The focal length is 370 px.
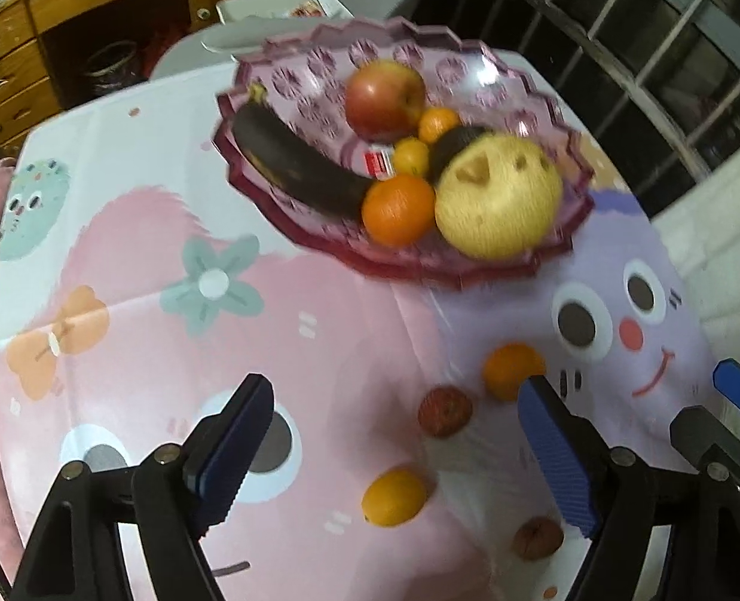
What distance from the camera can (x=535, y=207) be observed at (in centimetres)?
16.1

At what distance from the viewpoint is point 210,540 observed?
0.171m

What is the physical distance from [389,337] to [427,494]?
103mm

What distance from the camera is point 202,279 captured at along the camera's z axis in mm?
230

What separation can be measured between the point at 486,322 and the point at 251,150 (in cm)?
18.9

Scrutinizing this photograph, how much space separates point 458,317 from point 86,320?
0.266 meters

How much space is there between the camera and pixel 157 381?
201 millimetres

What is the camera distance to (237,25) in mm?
306

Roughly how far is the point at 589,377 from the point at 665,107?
431mm

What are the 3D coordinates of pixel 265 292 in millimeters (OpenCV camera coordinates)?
(-68, -5, 234)

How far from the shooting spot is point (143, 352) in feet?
0.676

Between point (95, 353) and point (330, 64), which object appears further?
point (330, 64)

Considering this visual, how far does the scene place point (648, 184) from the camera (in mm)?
413

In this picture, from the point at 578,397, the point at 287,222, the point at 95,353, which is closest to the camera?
the point at 287,222

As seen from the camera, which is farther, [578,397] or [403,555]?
[578,397]

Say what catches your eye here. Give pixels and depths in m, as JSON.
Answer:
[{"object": "cartoon tablecloth", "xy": [125, 237], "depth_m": 0.231}, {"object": "brown wrinkled fruit", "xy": [538, 537], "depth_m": 0.176}, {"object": "pink dish", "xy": [298, 76], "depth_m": 0.260}, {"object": "small orange", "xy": [395, 497], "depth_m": 0.175}]

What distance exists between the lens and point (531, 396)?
0.327 ft

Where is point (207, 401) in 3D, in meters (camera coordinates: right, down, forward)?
(-0.099, 0.062, 0.203)
